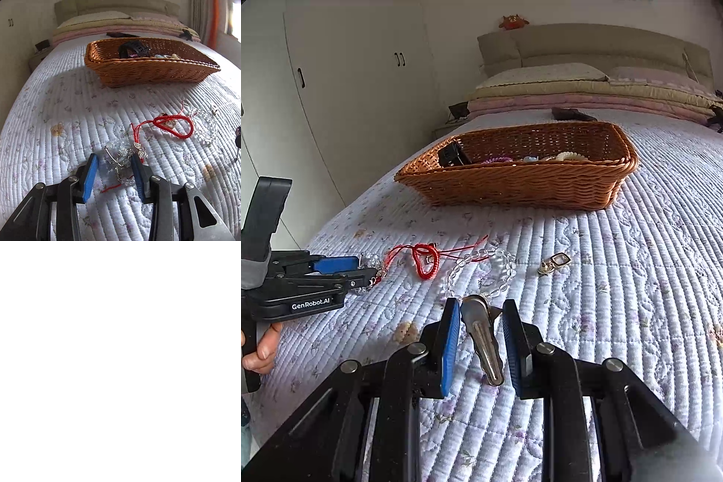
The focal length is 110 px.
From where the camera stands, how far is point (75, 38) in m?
0.749

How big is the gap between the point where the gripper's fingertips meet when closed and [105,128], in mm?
38

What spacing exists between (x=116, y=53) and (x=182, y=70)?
18.2cm

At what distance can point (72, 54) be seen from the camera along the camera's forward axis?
0.372m

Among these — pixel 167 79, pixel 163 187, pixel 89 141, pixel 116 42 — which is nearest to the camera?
pixel 163 187

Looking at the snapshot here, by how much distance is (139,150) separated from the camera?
12.2 centimetres

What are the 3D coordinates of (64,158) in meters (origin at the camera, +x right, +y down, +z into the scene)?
(-0.064, 0.044, 0.116)

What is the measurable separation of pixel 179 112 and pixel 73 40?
93.0 cm

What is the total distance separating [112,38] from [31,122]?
0.694 meters

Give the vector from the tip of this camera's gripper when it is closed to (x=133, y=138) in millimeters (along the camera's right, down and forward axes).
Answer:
(21, -21, 4)

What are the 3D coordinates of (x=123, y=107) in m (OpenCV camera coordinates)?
(0.005, -0.018, 0.164)

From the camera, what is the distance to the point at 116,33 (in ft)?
2.013

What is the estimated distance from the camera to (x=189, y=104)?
0.172 meters

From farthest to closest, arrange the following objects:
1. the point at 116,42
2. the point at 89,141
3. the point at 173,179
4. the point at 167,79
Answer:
the point at 116,42 → the point at 167,79 → the point at 89,141 → the point at 173,179

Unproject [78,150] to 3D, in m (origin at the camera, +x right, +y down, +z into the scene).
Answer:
(-0.048, 0.034, 0.124)

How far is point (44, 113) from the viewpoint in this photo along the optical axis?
163 millimetres

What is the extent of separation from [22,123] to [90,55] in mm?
173

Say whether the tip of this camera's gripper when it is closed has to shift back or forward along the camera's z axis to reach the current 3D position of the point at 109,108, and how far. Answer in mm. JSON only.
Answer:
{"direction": "forward", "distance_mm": 36}

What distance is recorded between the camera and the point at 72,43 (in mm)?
591

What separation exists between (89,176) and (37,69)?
0.467 m

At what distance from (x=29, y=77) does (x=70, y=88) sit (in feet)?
0.845

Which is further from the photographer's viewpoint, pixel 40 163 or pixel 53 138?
pixel 53 138

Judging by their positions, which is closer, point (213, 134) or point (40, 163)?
point (40, 163)

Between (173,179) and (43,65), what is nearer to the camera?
(173,179)

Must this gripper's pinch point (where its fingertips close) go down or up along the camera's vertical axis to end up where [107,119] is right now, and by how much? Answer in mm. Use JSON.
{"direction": "up", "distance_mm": 44}

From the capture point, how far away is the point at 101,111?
16.1cm

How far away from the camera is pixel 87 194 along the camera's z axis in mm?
65
